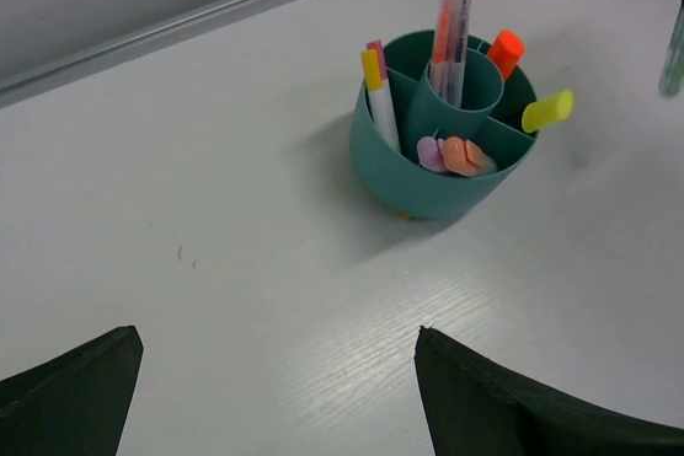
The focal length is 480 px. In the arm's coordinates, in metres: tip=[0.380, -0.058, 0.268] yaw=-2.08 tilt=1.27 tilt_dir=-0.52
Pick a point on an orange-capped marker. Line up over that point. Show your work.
Orange-capped marker: at (507, 48)
Spot straight below the gripper: (272, 425)
Offset right in the image ≈ 0.177 m
Offset up in the image ≈ 0.263 m
Image right, in the arm's axes = (cos(yaw), sin(yaw)) = (cos(-2.08), sin(-2.08)) = (-0.487, -0.873)
Image up, in the arm's axes = (-sin(yaw), cos(yaw)) = (0.873, -0.487)
Move = offset right * image right + offset up * image up = 0.177 * (-0.487, -0.873) + 0.263 * (0.873, -0.487) = (0.143, -0.283) m
Target = tip + move = (0.380, -0.058) + (0.143, -0.283) = (0.523, -0.341) m
Length of the move = sqrt(0.143^2 + (-0.283)^2) = 0.317 m
Lined up already (within 0.02 m)? 0.317 >= 0.02, so no
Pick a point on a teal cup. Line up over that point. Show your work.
Teal cup: at (406, 187)
Spot straight below the gripper: (272, 425)
Offset right in the image ≈ 0.109 m
Offset up in the image ≈ 0.182 m
Image right, in the arm's axes = (cos(yaw), sin(yaw)) = (cos(-2.08), sin(-2.08)) = (-0.487, -0.873)
Image up, in the arm's axes = (-sin(yaw), cos(yaw)) = (0.873, -0.487)
Move = offset right * image right + offset up * image up = 0.109 * (-0.487, -0.873) + 0.182 * (0.873, -0.487) = (0.106, -0.184) m
Target = tip + move = (0.380, -0.058) + (0.106, -0.184) = (0.486, -0.242) m
Length of the move = sqrt(0.106^2 + (-0.184)^2) = 0.212 m
Lined up already (within 0.02 m)? 0.212 >= 0.02, so no
